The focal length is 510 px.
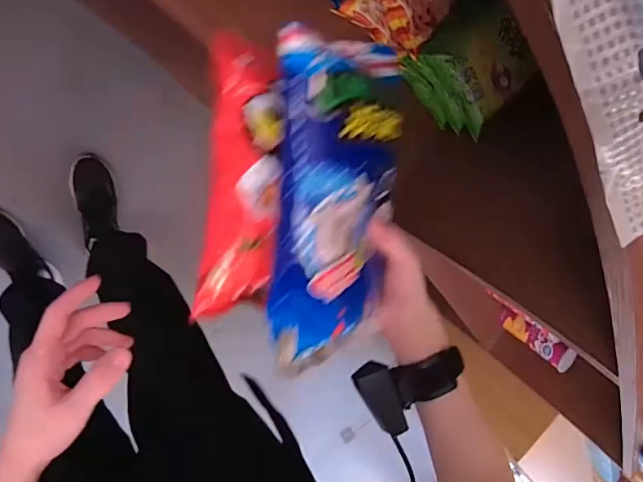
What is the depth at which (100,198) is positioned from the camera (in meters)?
0.994

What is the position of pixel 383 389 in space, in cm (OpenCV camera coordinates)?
(5.9, 13.1, 44.0)

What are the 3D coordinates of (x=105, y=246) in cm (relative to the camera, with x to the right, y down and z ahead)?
(-43.3, 0.7, 94.7)

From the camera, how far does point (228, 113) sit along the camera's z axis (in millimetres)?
337

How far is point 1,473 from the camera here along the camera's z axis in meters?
0.280

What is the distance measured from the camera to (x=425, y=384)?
1.412 ft

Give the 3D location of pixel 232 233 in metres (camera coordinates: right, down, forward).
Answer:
(-0.060, -0.005, 0.339)

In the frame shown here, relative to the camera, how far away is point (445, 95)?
66.0 cm

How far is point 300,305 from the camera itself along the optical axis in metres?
0.317

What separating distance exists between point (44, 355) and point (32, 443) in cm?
6.6

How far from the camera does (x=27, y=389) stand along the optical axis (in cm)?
29.6

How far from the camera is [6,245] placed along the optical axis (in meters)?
0.927

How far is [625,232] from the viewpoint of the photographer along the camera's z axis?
22.8 centimetres
